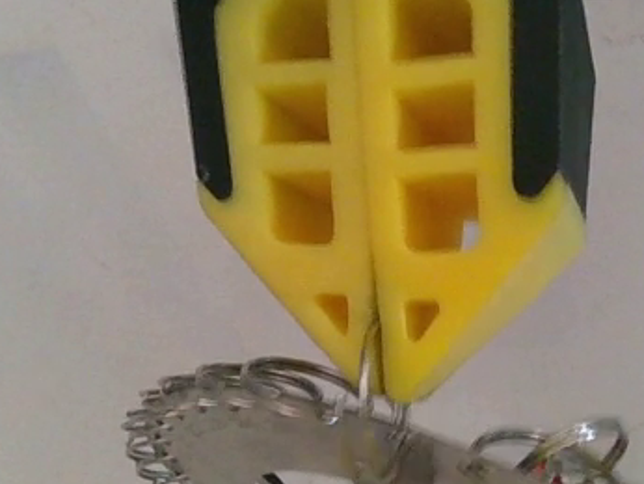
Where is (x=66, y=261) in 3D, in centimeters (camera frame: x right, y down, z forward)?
(-13.1, 1.0, 39.0)

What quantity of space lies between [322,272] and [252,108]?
0.080ft

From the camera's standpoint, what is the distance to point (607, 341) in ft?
0.928

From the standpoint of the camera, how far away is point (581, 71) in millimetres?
100

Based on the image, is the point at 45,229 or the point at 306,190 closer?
the point at 306,190

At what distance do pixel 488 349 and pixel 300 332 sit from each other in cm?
8.3

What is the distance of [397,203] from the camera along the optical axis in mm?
95

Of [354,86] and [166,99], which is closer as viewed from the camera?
[354,86]

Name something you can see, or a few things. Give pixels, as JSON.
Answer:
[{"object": "keyring", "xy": [281, 451]}]

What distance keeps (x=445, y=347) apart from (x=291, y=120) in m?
0.038

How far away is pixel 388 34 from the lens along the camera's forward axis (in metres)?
0.091

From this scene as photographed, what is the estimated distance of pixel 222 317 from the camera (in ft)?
1.116

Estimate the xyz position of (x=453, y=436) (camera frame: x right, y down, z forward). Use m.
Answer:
(0.050, 0.074, 0.274)

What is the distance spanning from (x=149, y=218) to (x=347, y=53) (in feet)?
1.035

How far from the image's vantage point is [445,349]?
0.315 feet

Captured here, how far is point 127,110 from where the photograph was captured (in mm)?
466

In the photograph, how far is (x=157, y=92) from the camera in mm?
471

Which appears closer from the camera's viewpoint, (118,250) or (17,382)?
(17,382)
